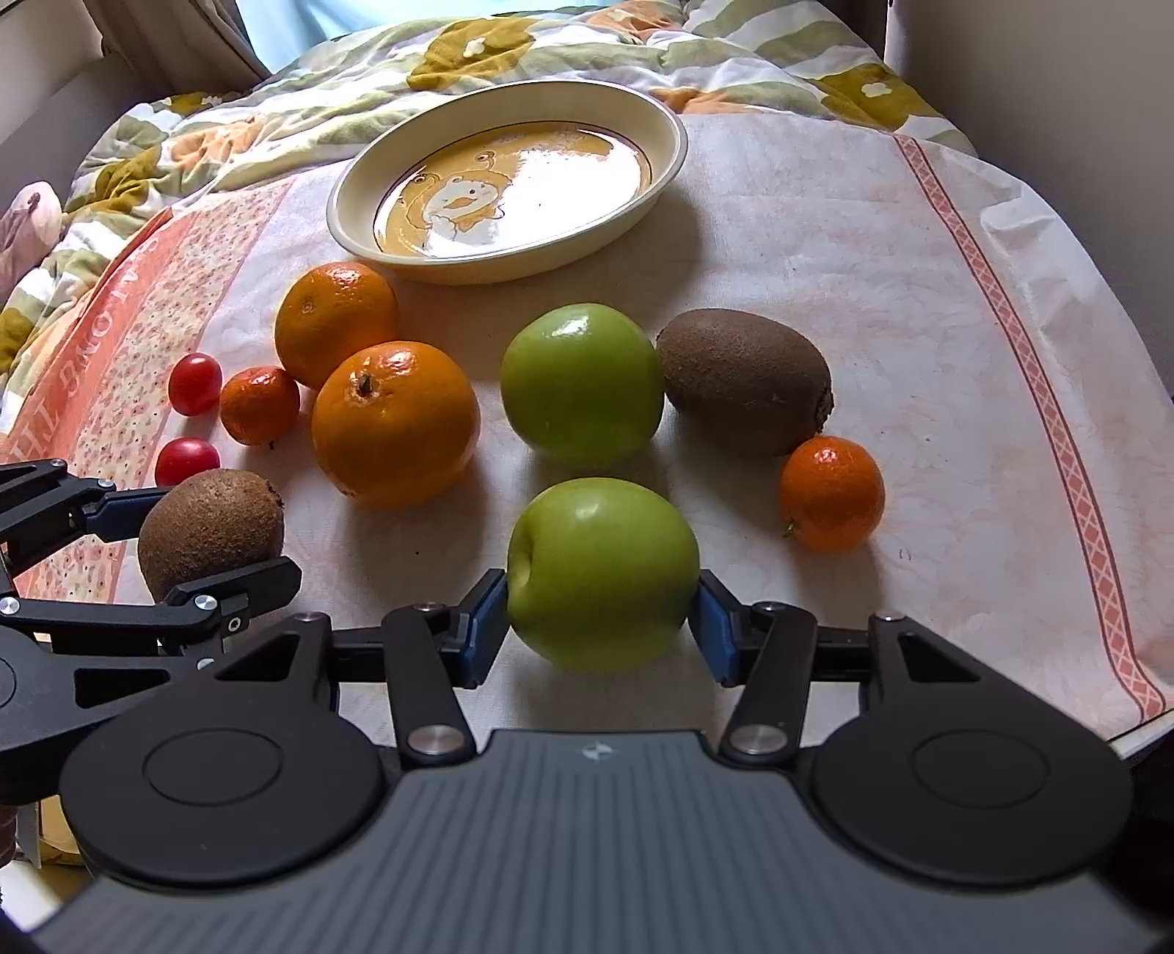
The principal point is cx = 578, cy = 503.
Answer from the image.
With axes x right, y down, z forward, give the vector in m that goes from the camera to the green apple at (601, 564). 0.002, 0.024, 0.117
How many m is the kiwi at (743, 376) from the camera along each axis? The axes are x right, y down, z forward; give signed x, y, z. 0.050, -0.025, 0.176
